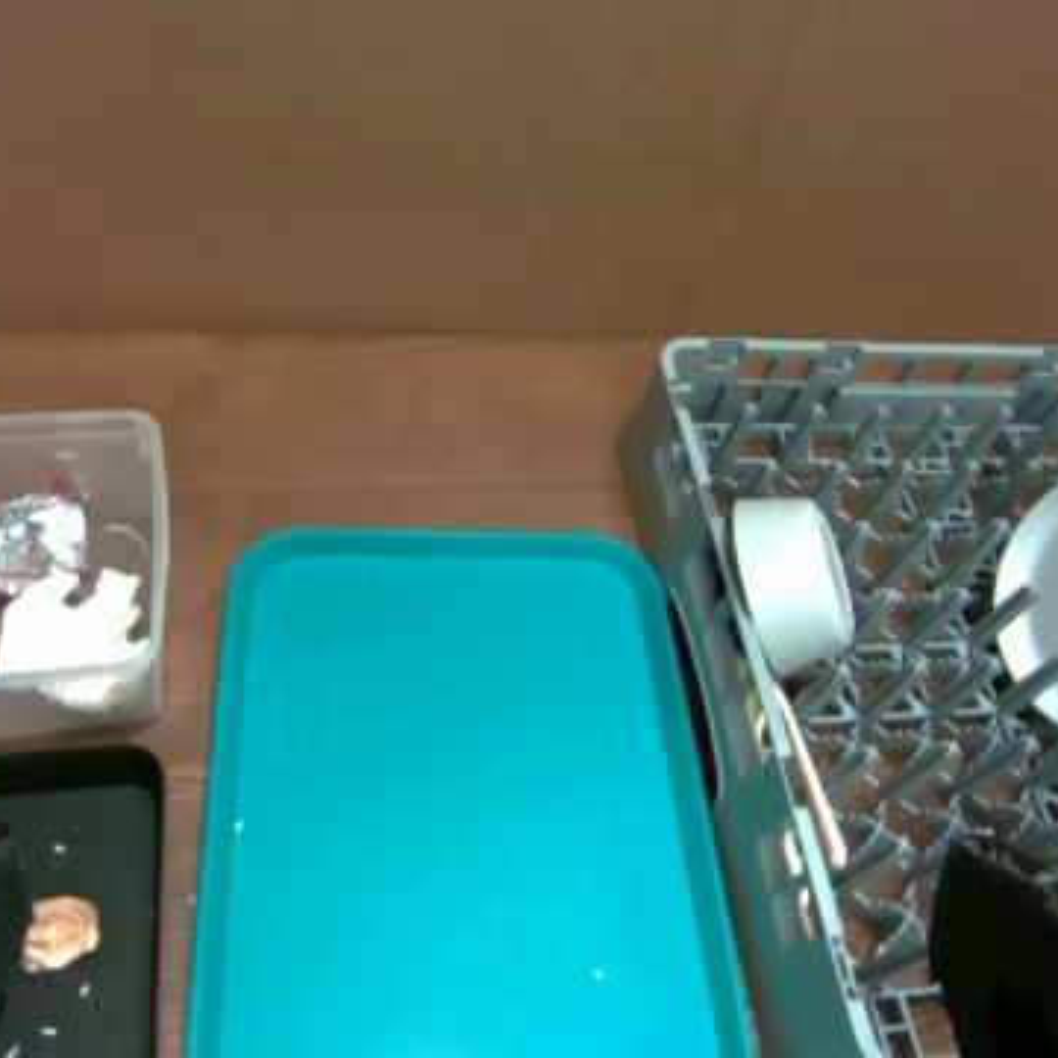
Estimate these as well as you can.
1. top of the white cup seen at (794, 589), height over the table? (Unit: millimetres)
133 mm
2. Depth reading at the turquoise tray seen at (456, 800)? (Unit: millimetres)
589 mm
